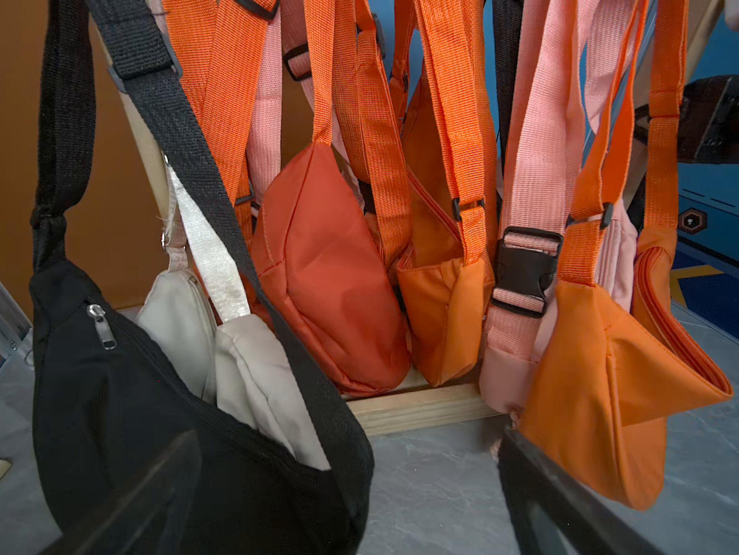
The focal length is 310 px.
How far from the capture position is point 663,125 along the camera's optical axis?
325mm

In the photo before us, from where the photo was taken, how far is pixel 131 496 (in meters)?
0.065

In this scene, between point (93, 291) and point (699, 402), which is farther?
point (93, 291)

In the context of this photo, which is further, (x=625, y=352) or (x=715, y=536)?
(x=715, y=536)

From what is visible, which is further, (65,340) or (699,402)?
(65,340)

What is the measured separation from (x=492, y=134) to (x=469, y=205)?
0.048 m

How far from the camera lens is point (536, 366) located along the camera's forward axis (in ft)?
0.750

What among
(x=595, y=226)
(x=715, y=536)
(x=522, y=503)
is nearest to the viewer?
(x=522, y=503)

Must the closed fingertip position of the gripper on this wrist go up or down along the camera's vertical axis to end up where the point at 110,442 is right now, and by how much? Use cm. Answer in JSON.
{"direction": "down", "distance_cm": 6.5}

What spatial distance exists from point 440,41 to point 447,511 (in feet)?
1.264

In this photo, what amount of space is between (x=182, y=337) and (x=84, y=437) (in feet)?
0.293

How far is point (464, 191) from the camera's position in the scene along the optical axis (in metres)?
0.199

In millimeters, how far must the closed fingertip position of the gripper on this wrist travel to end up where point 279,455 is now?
144

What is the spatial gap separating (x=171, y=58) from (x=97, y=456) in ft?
0.840

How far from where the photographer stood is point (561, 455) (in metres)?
0.217

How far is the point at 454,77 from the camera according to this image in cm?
18.4

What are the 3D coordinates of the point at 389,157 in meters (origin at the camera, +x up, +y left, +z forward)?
(0.095, -0.016, 0.262)

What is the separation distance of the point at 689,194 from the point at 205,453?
87.8 cm

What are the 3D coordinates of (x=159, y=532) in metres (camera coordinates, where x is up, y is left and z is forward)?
(-0.057, 0.050, 0.072)

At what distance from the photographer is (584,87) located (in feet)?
0.671

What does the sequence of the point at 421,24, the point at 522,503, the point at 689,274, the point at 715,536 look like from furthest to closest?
the point at 689,274, the point at 715,536, the point at 421,24, the point at 522,503

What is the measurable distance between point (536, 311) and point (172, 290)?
285 mm

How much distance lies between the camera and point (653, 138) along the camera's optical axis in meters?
0.334

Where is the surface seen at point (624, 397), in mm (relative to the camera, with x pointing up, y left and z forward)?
(-68, -155, 201)

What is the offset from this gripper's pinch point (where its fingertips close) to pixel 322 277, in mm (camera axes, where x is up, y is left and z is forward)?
(49, 32, 146)

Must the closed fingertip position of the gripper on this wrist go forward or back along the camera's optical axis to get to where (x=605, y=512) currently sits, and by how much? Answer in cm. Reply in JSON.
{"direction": "back", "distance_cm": 2.8}

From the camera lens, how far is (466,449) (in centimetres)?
37.9
